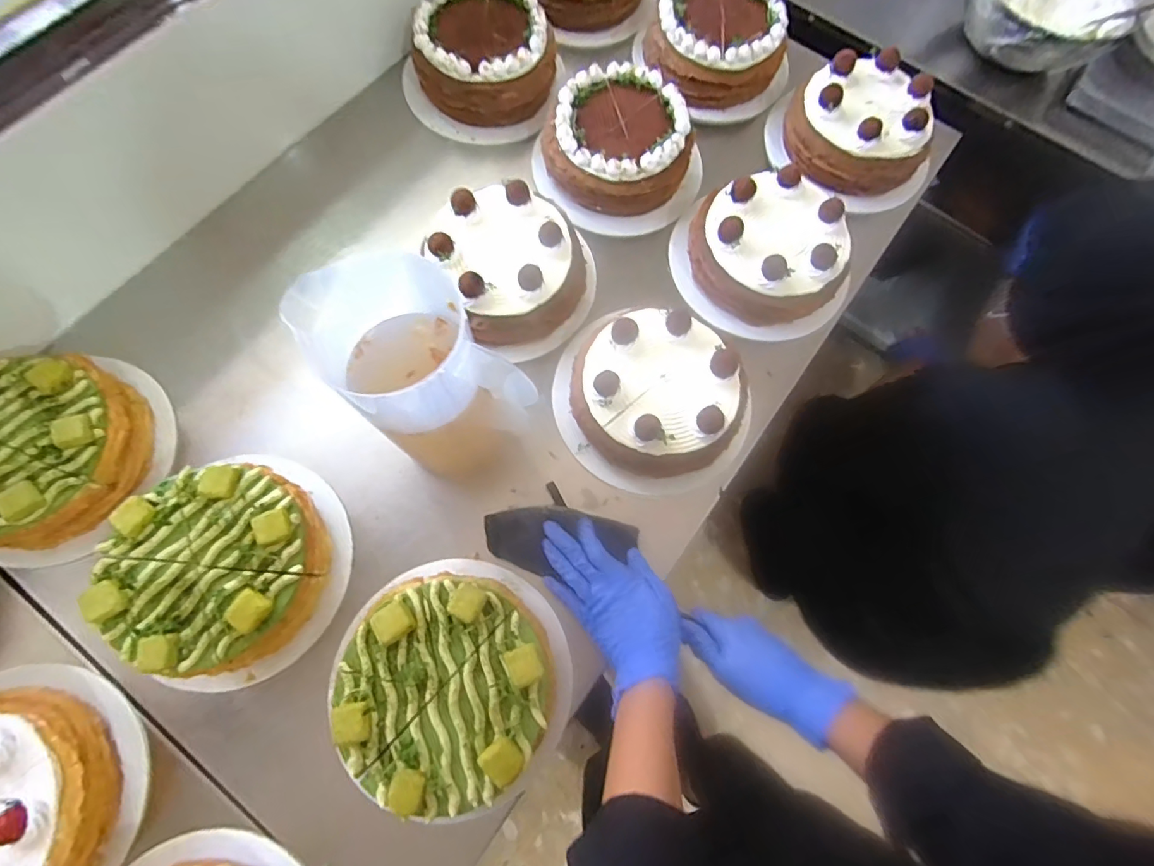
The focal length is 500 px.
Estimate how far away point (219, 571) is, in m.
0.412
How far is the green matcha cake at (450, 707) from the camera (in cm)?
43.4
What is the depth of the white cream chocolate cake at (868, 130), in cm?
62.2
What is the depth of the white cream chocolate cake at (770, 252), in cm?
56.8
